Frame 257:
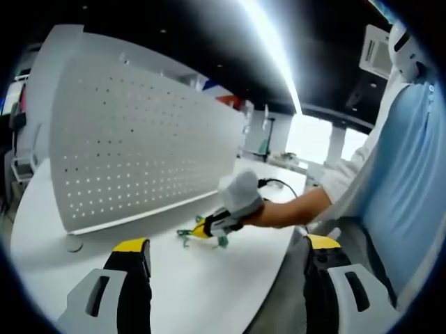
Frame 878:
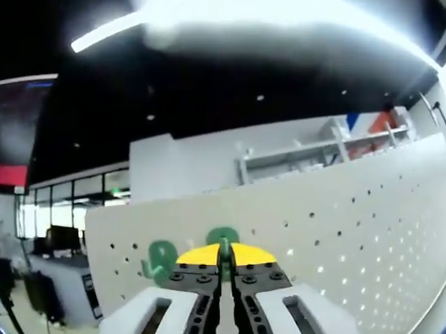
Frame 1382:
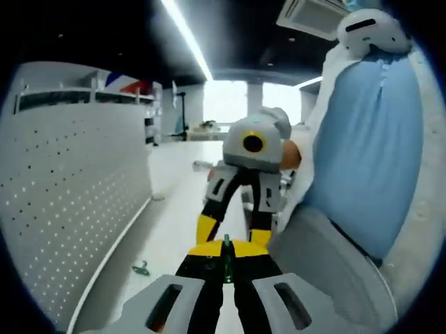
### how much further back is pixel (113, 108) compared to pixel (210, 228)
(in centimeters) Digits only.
14.7

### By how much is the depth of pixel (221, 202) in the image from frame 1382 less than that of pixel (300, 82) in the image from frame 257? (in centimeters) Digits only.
259.0

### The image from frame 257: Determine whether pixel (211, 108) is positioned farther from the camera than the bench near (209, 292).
yes

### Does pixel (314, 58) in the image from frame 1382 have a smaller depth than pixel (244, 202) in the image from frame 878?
no

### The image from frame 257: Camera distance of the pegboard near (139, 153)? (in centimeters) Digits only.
30.5

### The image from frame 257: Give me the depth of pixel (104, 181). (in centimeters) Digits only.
24.2

